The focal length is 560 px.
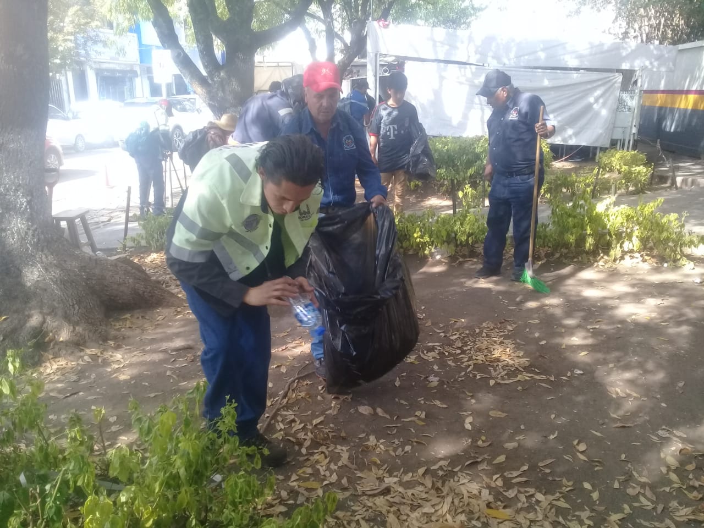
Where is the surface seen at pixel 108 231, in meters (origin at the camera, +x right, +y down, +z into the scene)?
(-3.50, -0.47, 8.08)

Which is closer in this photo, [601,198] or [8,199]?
[8,199]

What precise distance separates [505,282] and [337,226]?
7.98ft

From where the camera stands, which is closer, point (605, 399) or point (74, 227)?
point (605, 399)

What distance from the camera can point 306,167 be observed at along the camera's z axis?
204cm

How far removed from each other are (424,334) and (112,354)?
2.28 meters

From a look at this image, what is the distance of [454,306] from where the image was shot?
15.4 feet

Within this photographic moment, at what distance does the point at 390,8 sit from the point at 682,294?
14.3 meters

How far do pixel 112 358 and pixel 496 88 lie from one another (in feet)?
12.4

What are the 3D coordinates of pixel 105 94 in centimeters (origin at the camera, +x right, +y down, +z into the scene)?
(-1372, -940, 3134)

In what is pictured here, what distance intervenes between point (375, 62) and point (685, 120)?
27.3 ft

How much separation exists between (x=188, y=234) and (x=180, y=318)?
2698 mm

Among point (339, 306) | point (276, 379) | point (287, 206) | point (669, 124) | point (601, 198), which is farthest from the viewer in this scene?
point (669, 124)

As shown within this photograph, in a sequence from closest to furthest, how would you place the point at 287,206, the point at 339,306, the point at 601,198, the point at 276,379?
the point at 287,206, the point at 339,306, the point at 276,379, the point at 601,198

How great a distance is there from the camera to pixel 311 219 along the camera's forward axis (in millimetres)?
2568

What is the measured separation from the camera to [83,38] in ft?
83.8

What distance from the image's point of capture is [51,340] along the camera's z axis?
3.99 meters

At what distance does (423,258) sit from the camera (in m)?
5.85

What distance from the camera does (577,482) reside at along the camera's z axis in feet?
8.54

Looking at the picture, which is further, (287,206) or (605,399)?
(605,399)

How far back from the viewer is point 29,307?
4020 mm

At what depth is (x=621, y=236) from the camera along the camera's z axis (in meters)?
5.46

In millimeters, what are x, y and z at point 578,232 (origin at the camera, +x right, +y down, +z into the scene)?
(2187, -305, 5434)
